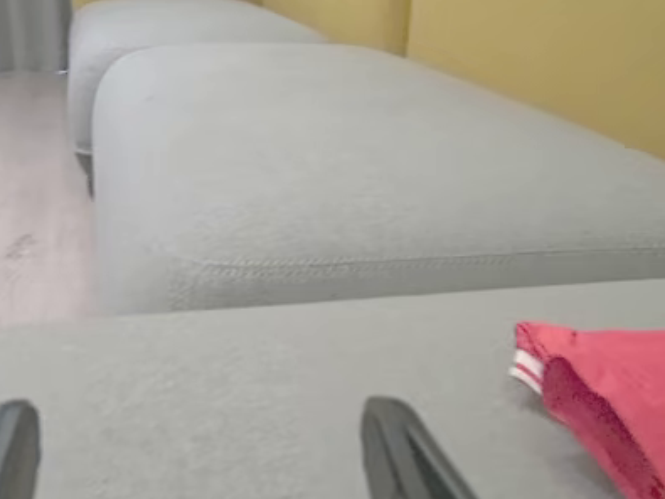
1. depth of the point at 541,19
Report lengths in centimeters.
121.9 cm
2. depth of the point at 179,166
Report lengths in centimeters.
76.5 cm
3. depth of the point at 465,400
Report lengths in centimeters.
32.5 cm
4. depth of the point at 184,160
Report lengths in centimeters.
77.4 cm
